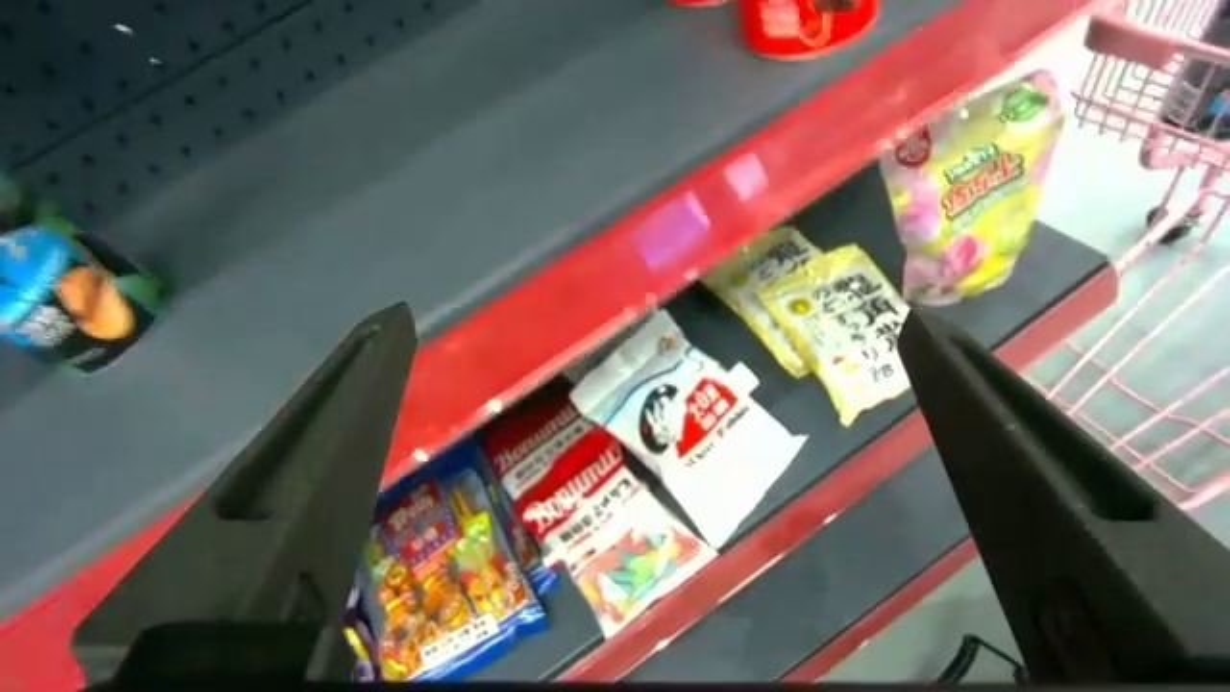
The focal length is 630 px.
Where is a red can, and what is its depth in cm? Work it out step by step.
Pixel: (796, 29)
Opposite edges: (744, 29), (867, 29)
Size in the image = 867 - 744 = 123 px
Actual size ≈ 5.6 cm
Depth = focal length · actual size / size in the image = 630 · 5.6 / 123 = 28.7 cm
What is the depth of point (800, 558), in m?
0.953
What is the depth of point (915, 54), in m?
0.283
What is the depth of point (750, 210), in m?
0.281
